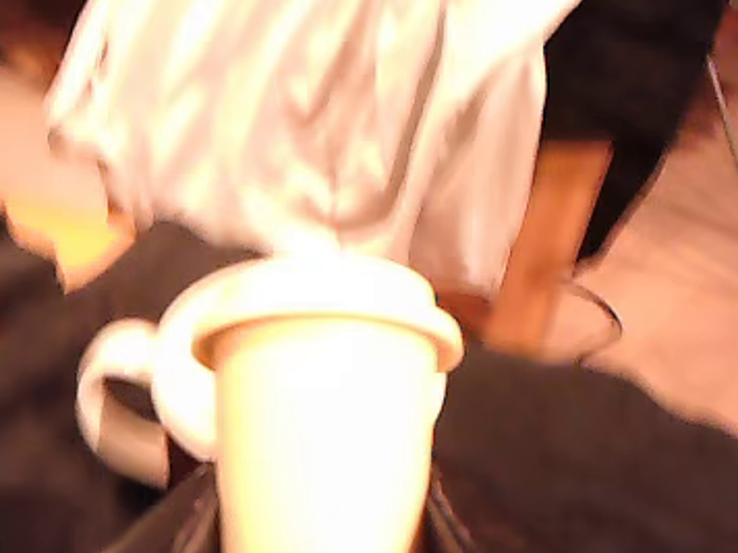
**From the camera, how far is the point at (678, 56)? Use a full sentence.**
The depth of the point at (678, 56) is 43.3 cm.

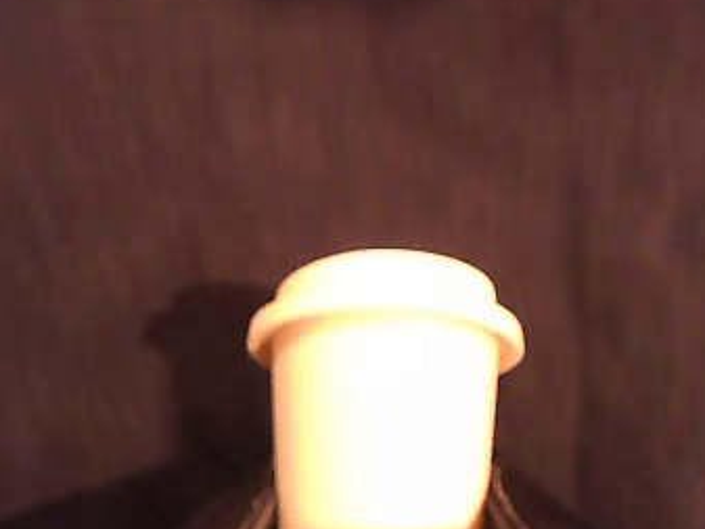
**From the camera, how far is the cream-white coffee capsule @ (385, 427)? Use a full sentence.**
The depth of the cream-white coffee capsule @ (385, 427) is 11.2 cm.

